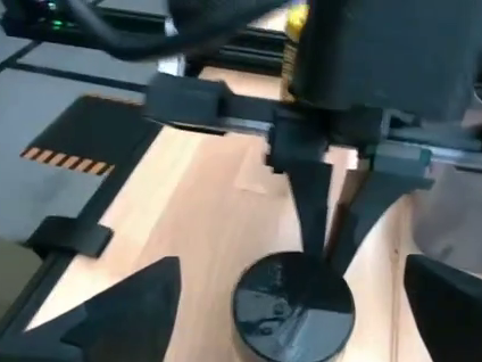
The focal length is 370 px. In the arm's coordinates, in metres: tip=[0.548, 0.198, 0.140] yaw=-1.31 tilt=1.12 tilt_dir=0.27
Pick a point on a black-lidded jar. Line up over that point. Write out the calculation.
Black-lidded jar: at (292, 319)
Spot straight below the gripper: (289, 312)
Offset right in the picture ≈ 0.000 m
Offset up in the picture ≈ -0.002 m
Picture right, in the arm's axes = (cos(yaw), sin(yaw)) = (cos(-1.31), sin(-1.31)) = (0.258, -0.966)
Picture up, in the arm's axes = (-sin(yaw), cos(yaw)) = (0.966, 0.258)
Move = offset right × picture right + offset up × picture up = 0.000 × (0.258, -0.966) + (-0.002) × (0.966, 0.258) = (-0.002, -0.001) m
New position = tip + move = (0.548, 0.198) + (-0.002, -0.001) = (0.546, 0.197) m
Distance to move = √((-0.002)² + (-0.001)²) = 0.002 m
Already lined up (within 0.02 m)? 0.002 < 0.02, so yes
